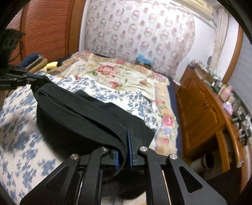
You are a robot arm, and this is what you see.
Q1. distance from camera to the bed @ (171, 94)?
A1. The picture puts the bed @ (171, 94) at a depth of 0.98 m.

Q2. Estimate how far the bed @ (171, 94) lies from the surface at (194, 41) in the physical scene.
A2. The distance separating the surface at (194, 41) and the bed @ (171, 94) is roughly 1.42 m.

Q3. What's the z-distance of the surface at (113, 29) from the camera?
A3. Along the camera's viewing axis, the surface at (113, 29) is 1.53 m out.

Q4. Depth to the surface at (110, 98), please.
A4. Looking through the camera, the surface at (110, 98) is about 0.31 m away.

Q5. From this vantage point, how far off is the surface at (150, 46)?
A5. The depth of the surface at (150, 46) is 1.60 m.

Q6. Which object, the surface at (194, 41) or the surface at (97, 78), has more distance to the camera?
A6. Of the surface at (194, 41) and the surface at (97, 78), the one farther from the camera is the surface at (194, 41).

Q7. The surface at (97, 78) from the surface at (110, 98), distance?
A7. The real-world distance between the surface at (97, 78) and the surface at (110, 98) is approximately 0.66 m.

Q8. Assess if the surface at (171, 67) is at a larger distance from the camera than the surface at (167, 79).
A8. Yes

